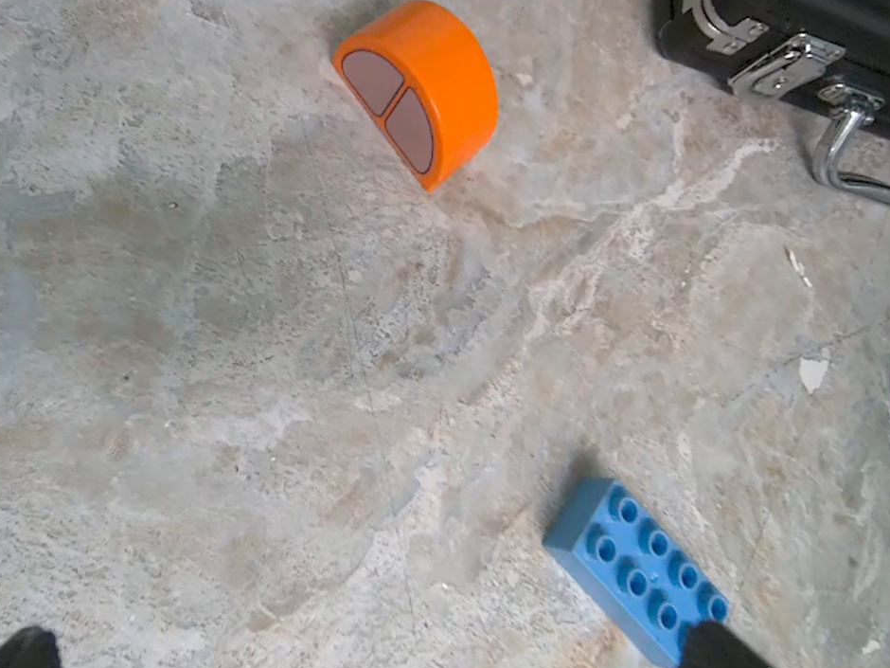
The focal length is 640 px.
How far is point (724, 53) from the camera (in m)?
0.30
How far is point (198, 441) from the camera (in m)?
0.21
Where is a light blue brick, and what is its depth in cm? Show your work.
Position in the image: (649, 586)
Opposite edges: (598, 604), (670, 537)
Apparent size = √((670 − 598)² + (604 − 537)²) = 98 px
True size ≈ 3.4 cm
Depth = focal length × true size ÷ apparent size = 640 × 3.4 ÷ 98 = 22.2 cm
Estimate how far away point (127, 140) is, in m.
0.23
